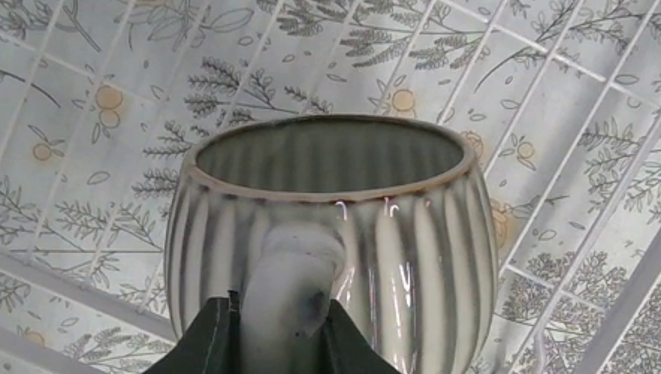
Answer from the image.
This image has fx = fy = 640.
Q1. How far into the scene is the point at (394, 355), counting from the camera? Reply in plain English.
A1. Somewhere near 156mm.

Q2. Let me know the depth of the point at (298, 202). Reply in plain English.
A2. Roughly 151mm.

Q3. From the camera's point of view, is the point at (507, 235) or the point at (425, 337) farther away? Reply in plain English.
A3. The more distant is the point at (507, 235).

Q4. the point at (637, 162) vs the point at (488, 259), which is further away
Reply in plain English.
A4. The point at (637, 162) is the farther one.

